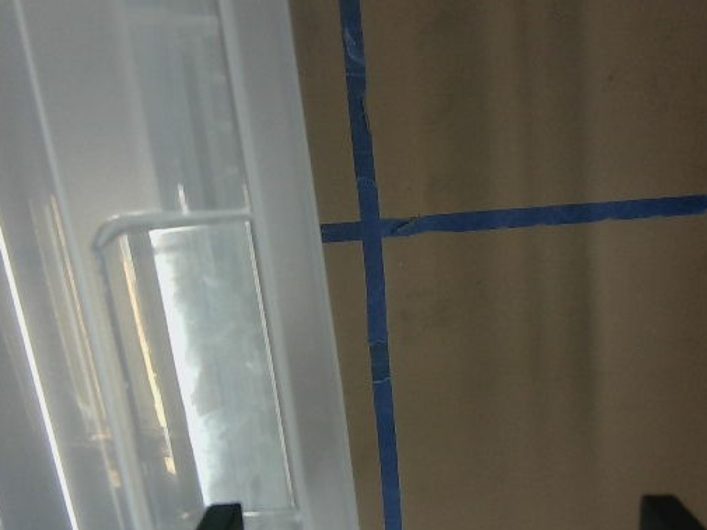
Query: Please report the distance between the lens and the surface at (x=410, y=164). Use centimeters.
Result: 32.7 cm.
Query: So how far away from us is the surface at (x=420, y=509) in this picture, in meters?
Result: 0.371 m.
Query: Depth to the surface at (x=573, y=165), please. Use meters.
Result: 0.323 m.
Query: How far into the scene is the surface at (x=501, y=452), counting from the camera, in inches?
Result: 14.2 in.
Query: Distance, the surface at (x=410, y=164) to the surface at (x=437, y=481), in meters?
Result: 0.180 m.
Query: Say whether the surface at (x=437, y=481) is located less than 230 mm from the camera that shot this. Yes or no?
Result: No.
